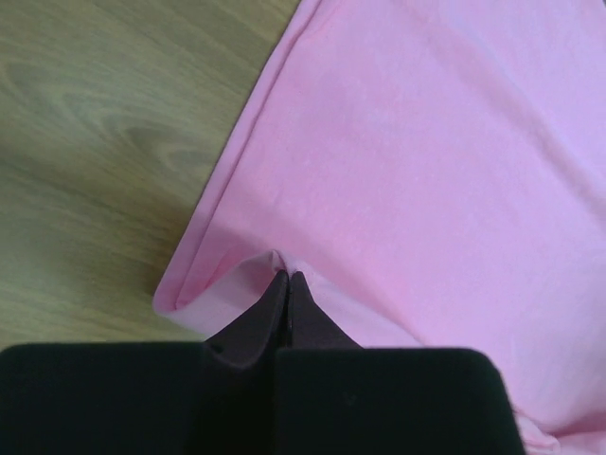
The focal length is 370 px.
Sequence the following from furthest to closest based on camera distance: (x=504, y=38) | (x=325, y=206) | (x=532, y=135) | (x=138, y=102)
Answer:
(x=532, y=135), (x=504, y=38), (x=325, y=206), (x=138, y=102)

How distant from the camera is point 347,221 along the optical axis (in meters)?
0.241

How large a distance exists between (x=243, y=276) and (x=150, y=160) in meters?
0.081

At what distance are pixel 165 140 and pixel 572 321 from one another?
0.423 m

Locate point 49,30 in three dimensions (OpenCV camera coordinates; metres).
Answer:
(-0.110, -0.087, 0.158)

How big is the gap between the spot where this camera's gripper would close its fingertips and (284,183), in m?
0.083

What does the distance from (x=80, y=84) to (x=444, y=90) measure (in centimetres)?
21.9

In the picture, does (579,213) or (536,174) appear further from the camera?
(579,213)

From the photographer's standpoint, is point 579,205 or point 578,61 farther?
point 579,205

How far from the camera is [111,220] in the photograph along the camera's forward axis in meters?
0.182

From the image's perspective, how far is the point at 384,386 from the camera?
3.1cm

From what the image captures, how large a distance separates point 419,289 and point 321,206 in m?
0.108

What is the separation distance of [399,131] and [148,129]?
154 mm

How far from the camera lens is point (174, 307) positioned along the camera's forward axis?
20.3 centimetres

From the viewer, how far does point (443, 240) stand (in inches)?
11.03

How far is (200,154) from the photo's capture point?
0.194 metres

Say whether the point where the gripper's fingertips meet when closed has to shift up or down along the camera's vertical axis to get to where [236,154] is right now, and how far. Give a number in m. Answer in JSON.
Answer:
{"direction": "up", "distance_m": 0.061}

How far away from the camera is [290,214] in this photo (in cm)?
22.2

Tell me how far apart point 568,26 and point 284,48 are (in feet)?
0.822

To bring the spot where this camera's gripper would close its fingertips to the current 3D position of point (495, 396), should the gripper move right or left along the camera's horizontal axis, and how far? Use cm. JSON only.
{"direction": "right", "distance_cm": 2.2}

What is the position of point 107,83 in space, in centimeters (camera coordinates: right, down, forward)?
(-9.2, -6.9, 17.1)

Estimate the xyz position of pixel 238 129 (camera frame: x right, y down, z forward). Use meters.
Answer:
(-0.036, -0.055, 0.200)

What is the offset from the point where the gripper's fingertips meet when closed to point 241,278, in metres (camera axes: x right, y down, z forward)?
(-0.031, 0.008, 0.068)

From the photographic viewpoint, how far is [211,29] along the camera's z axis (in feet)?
0.608

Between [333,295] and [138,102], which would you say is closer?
[138,102]

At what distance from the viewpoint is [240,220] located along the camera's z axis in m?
0.210

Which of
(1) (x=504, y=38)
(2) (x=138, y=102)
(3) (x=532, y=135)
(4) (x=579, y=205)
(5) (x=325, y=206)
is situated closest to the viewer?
(2) (x=138, y=102)
